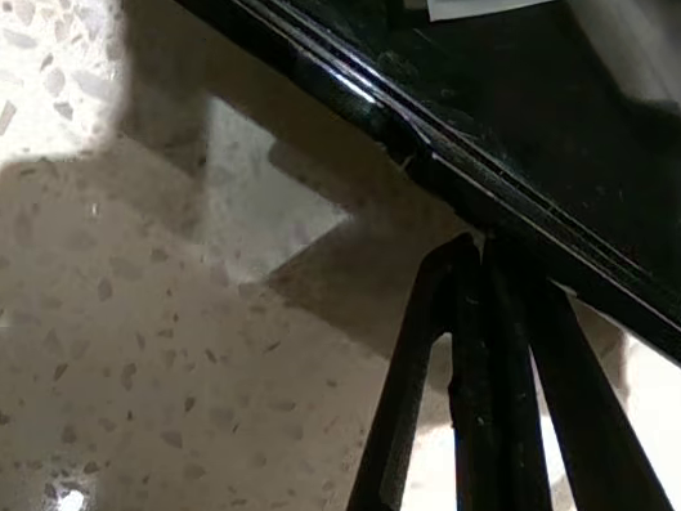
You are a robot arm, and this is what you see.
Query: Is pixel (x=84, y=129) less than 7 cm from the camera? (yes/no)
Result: no
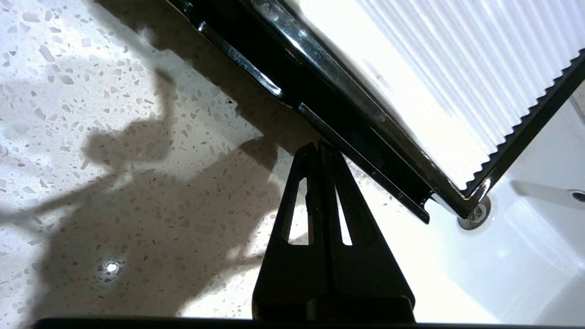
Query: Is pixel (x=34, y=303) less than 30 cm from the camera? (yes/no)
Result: yes
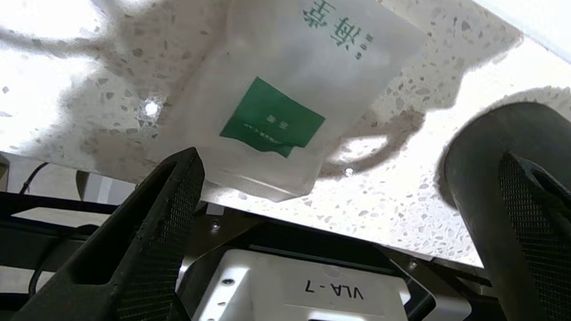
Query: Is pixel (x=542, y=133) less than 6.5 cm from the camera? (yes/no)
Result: no
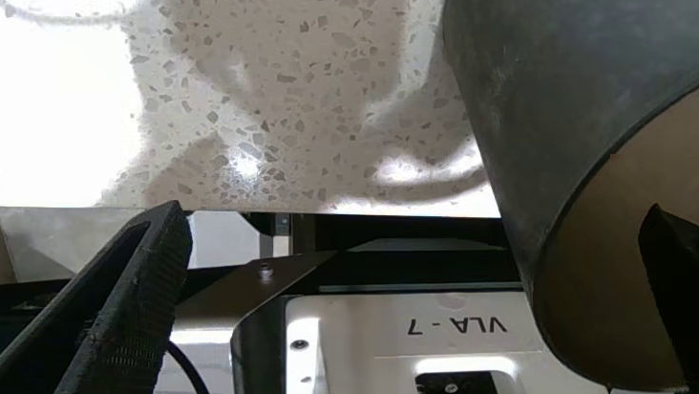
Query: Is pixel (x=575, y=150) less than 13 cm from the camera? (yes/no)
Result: yes
